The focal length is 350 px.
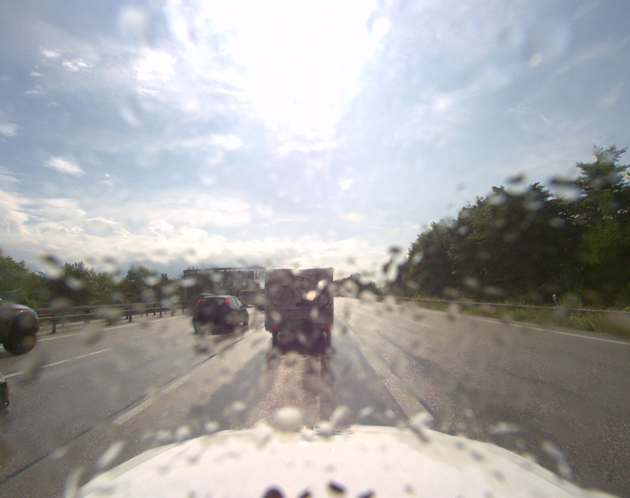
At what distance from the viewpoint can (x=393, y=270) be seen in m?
68.4

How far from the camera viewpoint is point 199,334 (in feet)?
43.1

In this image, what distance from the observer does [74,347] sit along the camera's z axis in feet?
33.8

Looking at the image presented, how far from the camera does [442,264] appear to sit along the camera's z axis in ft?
137

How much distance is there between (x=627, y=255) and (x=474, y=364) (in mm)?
15606

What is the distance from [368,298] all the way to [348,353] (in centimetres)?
6200

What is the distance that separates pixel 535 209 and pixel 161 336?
961 inches

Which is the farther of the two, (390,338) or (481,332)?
(481,332)

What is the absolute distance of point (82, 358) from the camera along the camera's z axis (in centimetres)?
837

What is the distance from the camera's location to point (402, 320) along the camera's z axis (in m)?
18.4

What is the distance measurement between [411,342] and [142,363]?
7.11 meters

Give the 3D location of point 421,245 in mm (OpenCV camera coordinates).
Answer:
(12770, -310, 42870)

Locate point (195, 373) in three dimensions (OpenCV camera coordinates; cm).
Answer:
(-228, 235, 651)

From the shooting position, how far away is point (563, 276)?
19.0 m

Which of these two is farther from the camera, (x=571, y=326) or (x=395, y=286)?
(x=395, y=286)

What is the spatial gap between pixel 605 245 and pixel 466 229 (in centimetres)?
1341

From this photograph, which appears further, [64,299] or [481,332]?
[64,299]

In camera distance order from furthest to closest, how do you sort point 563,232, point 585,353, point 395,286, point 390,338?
1. point 395,286
2. point 563,232
3. point 390,338
4. point 585,353

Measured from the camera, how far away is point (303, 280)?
10498 mm

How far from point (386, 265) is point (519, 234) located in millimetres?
43494

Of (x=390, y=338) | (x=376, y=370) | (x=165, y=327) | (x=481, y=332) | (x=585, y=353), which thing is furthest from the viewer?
(x=165, y=327)

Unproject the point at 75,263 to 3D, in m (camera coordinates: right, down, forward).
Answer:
(-38.11, 2.50, 56.54)

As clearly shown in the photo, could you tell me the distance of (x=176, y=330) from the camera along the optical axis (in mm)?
14677
